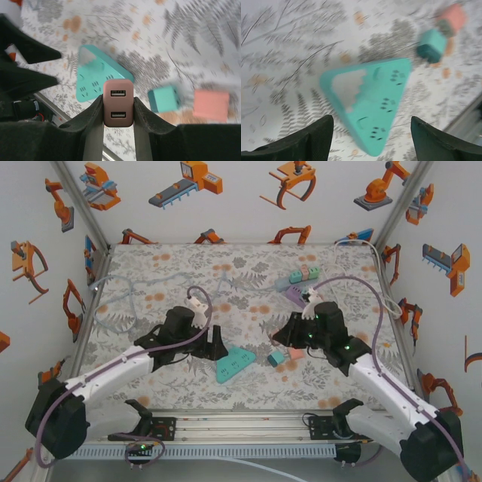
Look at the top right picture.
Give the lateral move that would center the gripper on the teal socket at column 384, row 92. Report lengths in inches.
Right: 0.7 inches
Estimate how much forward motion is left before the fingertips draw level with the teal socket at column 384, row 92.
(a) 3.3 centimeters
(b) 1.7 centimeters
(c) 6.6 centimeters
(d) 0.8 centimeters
c
